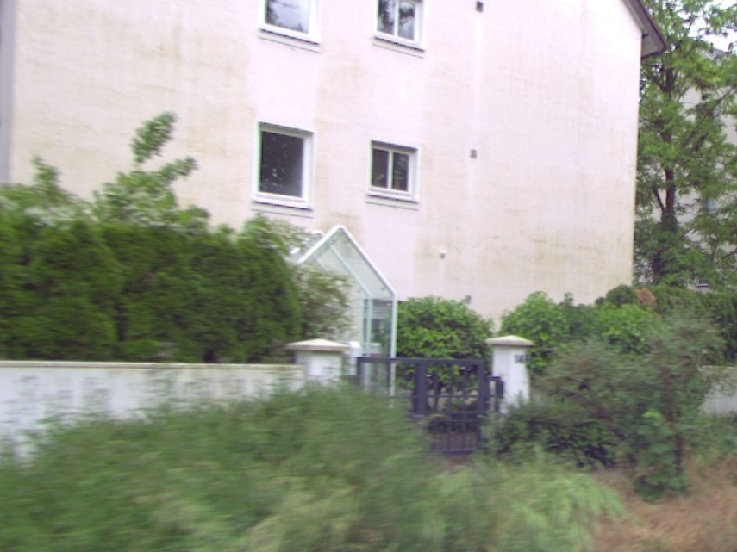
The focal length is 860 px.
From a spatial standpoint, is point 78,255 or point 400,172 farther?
point 400,172

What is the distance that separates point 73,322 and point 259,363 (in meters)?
1.72

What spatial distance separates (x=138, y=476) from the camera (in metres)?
4.50

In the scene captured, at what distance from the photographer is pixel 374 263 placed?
50.2ft

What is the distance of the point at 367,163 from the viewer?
18.2 meters

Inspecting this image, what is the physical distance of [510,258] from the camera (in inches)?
649

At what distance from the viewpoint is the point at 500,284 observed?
1638cm

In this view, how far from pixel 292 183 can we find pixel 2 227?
307 inches

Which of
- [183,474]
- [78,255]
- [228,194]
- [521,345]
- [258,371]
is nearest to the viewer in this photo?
[183,474]

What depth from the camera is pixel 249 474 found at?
18.4 feet

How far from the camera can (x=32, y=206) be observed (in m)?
8.85

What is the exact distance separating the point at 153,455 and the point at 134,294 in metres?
4.38

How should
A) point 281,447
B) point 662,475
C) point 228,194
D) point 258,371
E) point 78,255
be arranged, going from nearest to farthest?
point 281,447 < point 662,475 < point 78,255 < point 258,371 < point 228,194

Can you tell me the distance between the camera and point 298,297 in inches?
406

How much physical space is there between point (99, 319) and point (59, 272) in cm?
51

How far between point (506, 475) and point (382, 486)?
208 centimetres

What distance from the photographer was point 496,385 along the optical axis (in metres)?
10.9

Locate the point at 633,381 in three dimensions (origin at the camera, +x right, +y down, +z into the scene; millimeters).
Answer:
(2238, 846, 6969)

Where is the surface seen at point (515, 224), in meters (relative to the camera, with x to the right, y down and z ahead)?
(2.87, -0.98, 16.60)

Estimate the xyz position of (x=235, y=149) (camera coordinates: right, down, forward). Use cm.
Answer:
(-202, -190, 1441)

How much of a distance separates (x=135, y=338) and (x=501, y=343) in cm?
449

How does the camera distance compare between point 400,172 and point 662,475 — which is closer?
point 662,475

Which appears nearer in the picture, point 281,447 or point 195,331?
point 281,447
